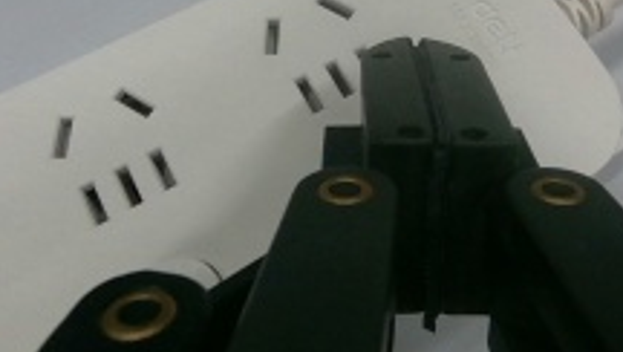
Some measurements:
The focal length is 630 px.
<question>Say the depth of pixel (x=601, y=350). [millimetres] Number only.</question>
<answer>55</answer>
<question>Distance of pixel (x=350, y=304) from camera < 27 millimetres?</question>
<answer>No.</answer>
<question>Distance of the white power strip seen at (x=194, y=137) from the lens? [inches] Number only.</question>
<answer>4.5</answer>
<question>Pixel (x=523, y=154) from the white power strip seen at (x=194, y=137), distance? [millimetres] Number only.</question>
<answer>59</answer>
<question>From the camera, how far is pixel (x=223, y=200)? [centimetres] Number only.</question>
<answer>11.0</answer>
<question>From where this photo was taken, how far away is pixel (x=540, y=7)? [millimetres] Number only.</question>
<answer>118</answer>
